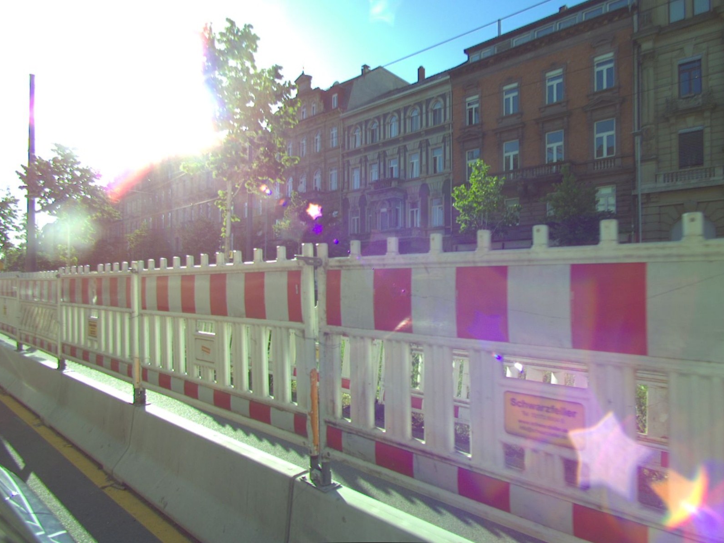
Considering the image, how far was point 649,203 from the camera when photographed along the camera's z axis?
24.1 meters

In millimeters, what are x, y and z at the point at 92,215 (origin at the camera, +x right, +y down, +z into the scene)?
(-9150, -1848, 15693)

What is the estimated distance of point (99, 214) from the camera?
16.0m

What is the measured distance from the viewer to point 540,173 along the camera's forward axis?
2752 cm

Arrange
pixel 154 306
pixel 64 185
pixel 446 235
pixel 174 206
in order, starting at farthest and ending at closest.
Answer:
pixel 174 206, pixel 446 235, pixel 64 185, pixel 154 306

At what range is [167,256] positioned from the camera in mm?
56004

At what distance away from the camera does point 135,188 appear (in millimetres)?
76616

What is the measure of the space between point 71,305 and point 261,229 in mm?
46527

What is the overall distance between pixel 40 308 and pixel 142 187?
77.3 metres

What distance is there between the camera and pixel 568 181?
2281 centimetres

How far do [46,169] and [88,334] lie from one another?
6990 millimetres

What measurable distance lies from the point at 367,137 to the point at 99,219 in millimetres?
17218

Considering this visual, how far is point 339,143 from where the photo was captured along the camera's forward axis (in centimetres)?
203

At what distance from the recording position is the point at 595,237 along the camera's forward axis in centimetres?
2231

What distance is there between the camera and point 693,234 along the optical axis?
23.0 m

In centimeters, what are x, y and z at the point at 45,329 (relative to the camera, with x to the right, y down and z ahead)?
(-375, 67, 552)

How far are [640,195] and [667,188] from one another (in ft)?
4.29

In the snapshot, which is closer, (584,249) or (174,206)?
(584,249)

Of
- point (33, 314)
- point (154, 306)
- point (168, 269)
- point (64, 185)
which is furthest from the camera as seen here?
point (168, 269)

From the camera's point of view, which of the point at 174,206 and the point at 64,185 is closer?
the point at 64,185

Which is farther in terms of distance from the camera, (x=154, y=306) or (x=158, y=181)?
(x=158, y=181)

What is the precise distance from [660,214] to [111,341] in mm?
25943

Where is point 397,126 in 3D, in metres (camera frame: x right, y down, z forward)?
(0.15, -0.57, 1.81)
